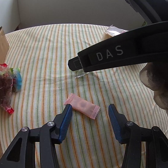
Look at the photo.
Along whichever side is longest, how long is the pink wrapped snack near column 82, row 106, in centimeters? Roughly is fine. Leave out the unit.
4
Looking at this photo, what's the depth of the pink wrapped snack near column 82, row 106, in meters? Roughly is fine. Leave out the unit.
0.12
